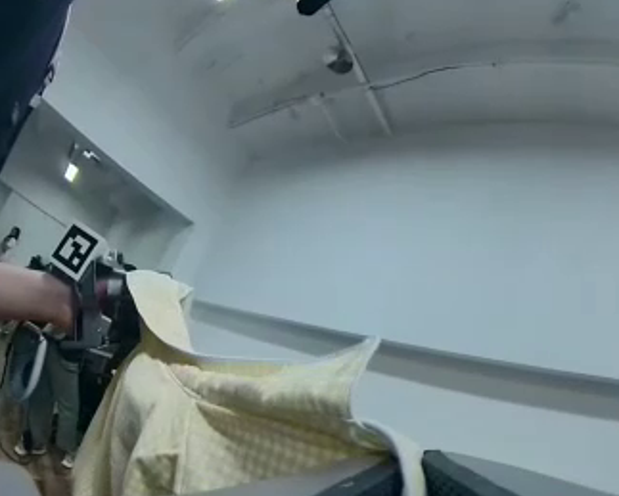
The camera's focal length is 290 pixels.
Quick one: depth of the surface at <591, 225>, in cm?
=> 95.4 centimeters, roughly.
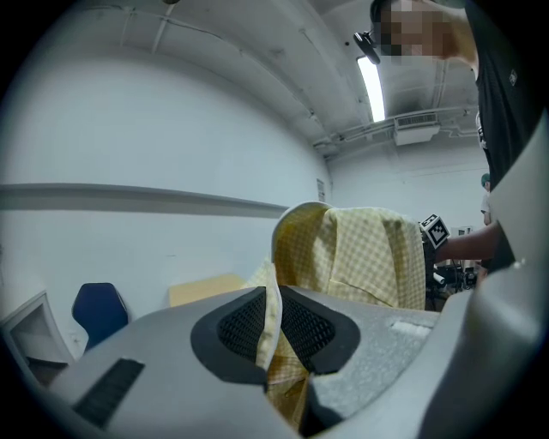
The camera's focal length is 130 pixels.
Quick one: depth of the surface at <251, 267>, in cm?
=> 147.0 centimeters, roughly.
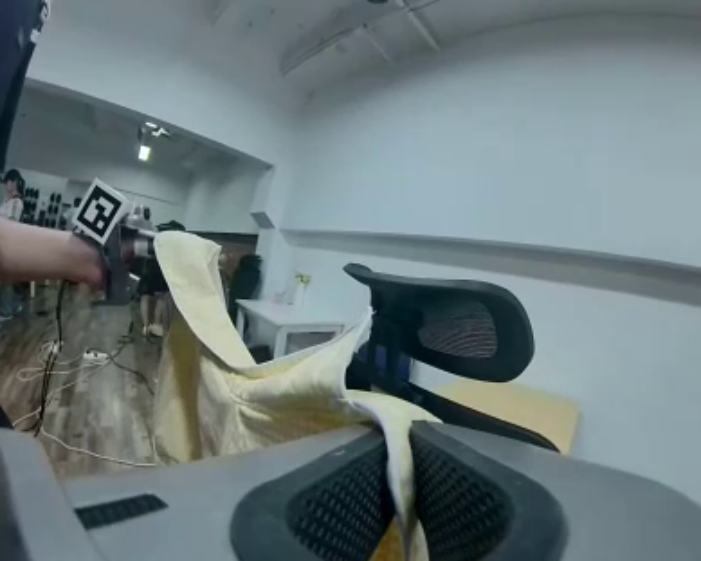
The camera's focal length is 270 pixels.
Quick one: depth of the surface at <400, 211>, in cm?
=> 182.1 centimeters, roughly.
